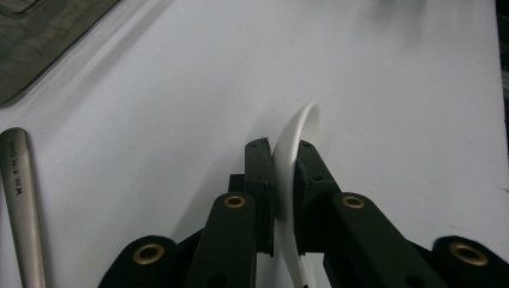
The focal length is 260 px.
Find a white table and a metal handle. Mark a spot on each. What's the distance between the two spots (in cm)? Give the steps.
White table: at (385, 72), depth ~ 17.9 cm
Metal handle: at (19, 198), depth ~ 11.7 cm
Gap in the image plane ~ 21.0 cm
Depth gap = 17.9 - 11.7 = 6.2 cm
Straight-line distance = sqrt(gap in the image plane**2 + depth gap**2) = sqrt(21.0**2 + 6.2**2) = 21.9 cm
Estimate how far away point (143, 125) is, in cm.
14.3
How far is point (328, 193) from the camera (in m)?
0.076
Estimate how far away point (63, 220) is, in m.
0.118
